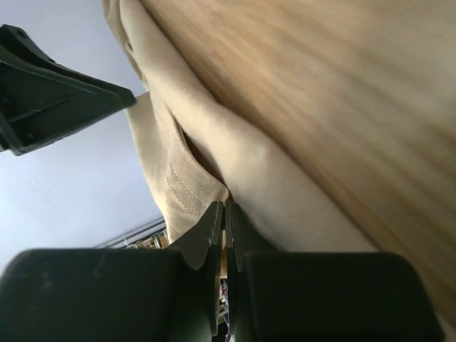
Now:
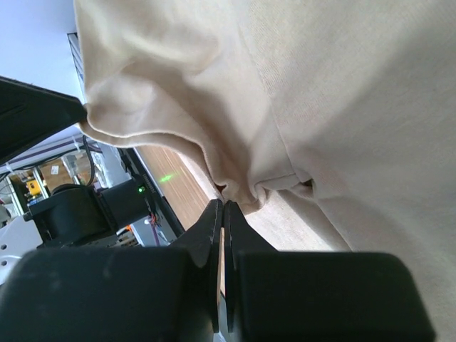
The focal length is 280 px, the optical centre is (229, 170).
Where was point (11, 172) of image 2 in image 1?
[127, 245]
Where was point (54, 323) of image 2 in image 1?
on the gripper
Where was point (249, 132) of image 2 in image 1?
hidden
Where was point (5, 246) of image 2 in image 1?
hidden
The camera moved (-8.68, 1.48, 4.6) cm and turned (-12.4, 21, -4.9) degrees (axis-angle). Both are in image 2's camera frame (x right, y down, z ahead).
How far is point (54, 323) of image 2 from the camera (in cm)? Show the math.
Same point in image 1: it moves with the camera, so can't triangulate
Estimated depth ~ 2.9 cm
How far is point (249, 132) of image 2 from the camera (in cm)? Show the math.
Same point in image 1: hidden, so can't triangulate
Estimated depth ~ 14.5 cm
